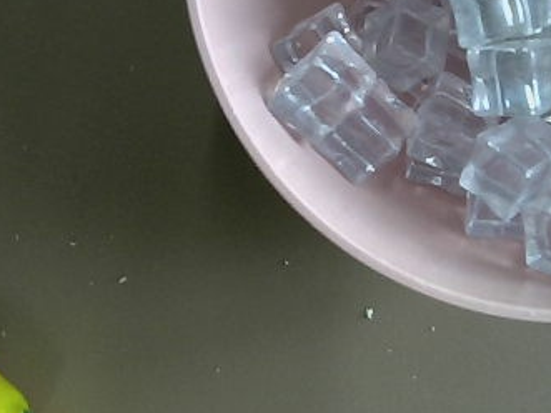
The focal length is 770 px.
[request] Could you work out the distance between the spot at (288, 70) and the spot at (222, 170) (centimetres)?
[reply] Looks like 8.0 centimetres.
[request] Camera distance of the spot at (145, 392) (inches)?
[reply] Depth: 12.7 inches.
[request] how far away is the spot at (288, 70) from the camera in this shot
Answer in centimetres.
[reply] Maybe 23.5 centimetres.
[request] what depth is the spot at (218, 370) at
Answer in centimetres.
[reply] Its depth is about 31.6 centimetres.
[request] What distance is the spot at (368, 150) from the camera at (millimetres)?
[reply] About 236 millimetres from the camera.
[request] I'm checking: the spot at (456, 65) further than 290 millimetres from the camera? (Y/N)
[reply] N.
